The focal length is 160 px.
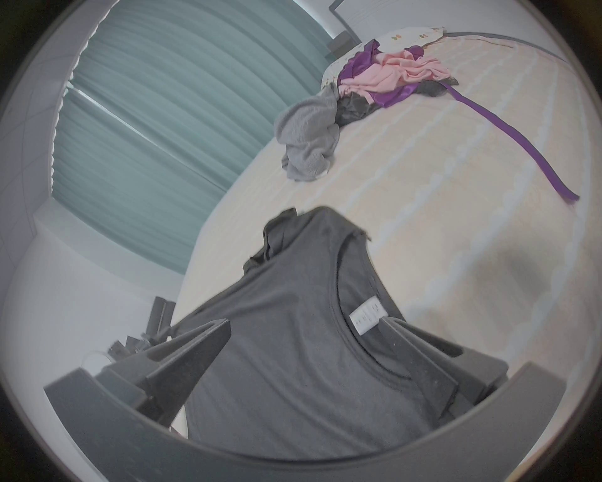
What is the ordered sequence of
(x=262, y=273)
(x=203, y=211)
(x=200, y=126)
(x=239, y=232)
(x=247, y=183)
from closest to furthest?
(x=262, y=273) < (x=239, y=232) < (x=247, y=183) < (x=200, y=126) < (x=203, y=211)

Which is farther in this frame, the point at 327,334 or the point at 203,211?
the point at 203,211

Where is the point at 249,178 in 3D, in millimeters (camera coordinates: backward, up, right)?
(-842, 344, -284)

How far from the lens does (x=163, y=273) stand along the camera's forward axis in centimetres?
208.9

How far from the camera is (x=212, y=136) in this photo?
1.193 meters

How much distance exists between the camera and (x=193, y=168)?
133.9 cm

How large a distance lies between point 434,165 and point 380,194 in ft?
0.254

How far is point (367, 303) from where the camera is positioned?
0.143 m

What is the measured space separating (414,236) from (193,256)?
1309mm

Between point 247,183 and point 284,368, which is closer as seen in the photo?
point 284,368

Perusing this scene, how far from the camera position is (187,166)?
4.312 ft

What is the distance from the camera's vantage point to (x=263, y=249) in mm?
292

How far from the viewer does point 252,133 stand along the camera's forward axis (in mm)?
1260

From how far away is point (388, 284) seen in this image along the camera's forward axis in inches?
5.47

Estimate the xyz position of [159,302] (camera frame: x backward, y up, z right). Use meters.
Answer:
(-1.697, -0.839, -1.930)

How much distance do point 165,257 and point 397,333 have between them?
2.885m

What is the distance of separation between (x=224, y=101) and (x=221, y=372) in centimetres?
168.2

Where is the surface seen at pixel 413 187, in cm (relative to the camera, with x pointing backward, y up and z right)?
(-15.9, 6.2, 13.1)

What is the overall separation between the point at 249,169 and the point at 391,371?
1.178 metres

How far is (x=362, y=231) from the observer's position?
0.598 ft

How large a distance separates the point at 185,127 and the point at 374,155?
166.0cm

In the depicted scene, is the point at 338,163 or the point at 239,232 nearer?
the point at 338,163

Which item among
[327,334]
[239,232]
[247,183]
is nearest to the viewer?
[327,334]
